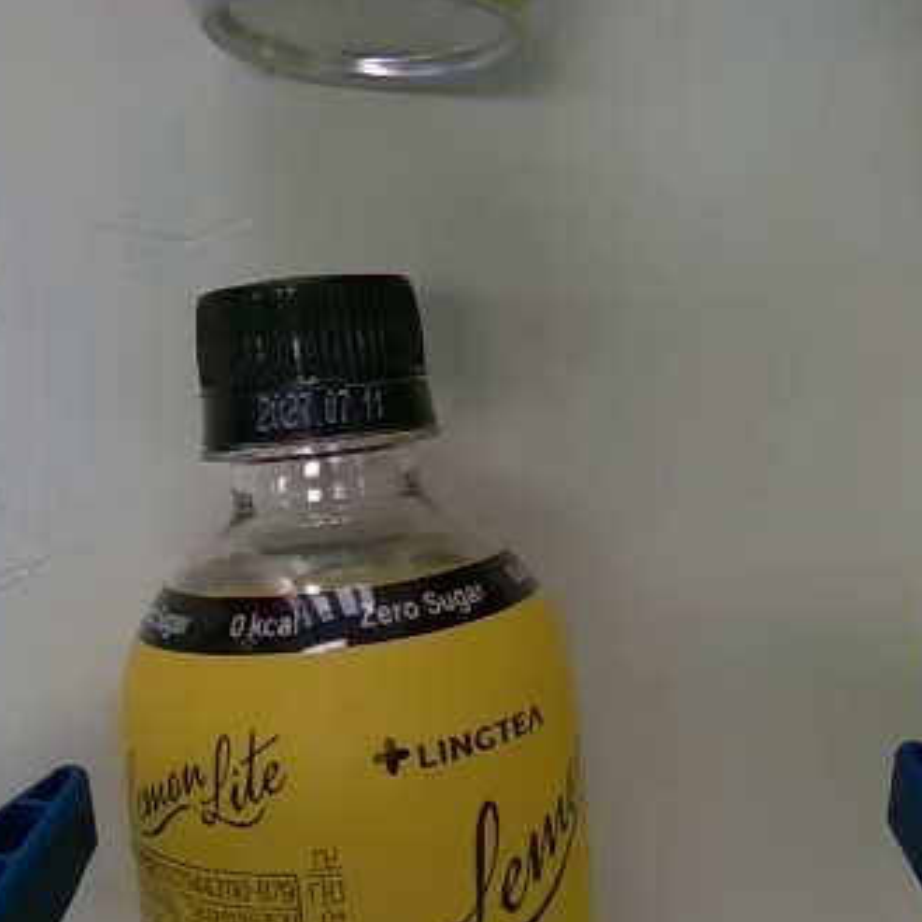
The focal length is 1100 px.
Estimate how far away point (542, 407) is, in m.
0.196
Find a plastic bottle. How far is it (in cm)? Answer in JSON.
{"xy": [374, 889], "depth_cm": 12.6}
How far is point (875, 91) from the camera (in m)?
0.213
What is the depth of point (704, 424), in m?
0.206
